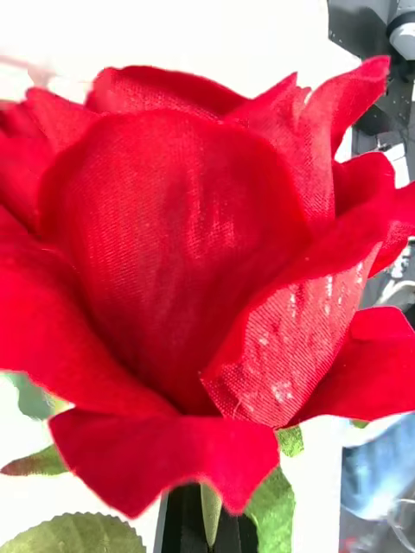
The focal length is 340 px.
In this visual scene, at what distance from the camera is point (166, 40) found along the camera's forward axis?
0.239 meters

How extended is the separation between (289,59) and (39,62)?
224 millimetres

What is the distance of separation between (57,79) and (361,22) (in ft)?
5.159

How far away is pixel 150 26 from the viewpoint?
0.231 meters

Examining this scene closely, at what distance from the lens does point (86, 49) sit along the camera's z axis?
208 mm

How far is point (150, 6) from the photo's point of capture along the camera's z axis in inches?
9.07

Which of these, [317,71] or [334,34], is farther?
[334,34]

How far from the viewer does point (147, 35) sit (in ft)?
0.755

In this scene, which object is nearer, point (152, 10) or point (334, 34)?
point (152, 10)

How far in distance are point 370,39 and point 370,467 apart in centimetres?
153.5

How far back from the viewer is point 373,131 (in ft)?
5.519

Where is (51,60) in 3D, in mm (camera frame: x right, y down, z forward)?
(-89, -128, 197)

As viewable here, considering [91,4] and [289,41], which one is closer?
[91,4]

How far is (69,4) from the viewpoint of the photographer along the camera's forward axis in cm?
20.1

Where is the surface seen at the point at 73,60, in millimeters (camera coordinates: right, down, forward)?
(-79, -132, 204)

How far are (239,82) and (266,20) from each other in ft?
0.224

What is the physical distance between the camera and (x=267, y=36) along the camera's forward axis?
29.4 centimetres

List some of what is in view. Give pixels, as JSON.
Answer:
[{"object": "red rose", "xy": [189, 268]}]
